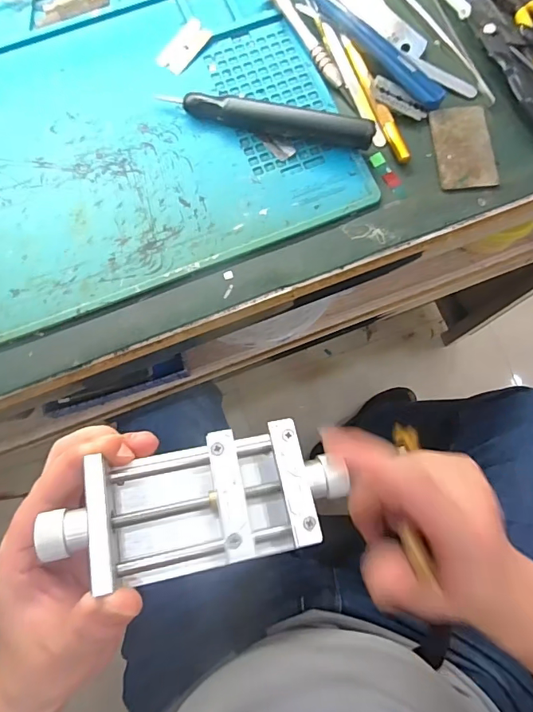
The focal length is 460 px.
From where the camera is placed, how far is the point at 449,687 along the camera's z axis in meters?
0.39

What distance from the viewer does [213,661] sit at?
427 mm

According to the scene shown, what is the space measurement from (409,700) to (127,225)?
39.2 cm

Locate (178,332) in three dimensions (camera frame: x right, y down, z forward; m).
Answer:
(-0.054, -0.015, 0.285)

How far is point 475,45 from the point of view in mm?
315

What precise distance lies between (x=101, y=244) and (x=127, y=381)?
16.2 centimetres

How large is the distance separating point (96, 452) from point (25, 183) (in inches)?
7.98

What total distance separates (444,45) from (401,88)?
0.05 metres

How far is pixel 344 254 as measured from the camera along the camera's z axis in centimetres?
29.0

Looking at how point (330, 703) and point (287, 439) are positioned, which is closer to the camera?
point (287, 439)

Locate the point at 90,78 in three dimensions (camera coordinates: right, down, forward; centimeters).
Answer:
(-12.2, -19.3, 32.1)

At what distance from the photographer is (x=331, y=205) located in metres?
0.29

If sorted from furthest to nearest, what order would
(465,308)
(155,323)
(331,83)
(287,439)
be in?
(465,308) → (331,83) → (155,323) → (287,439)

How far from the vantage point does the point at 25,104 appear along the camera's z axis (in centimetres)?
31.8

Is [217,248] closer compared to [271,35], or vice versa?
[217,248]

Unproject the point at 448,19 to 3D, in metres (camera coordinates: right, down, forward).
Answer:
(0.127, -0.235, 0.322)

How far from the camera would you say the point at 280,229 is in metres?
0.29

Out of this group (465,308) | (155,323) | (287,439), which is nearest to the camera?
(287,439)

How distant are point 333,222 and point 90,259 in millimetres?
156

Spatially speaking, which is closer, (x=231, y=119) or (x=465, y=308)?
(x=231, y=119)

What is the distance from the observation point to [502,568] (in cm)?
22.9

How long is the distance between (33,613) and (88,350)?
0.461 feet

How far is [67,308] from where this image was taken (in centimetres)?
28.3
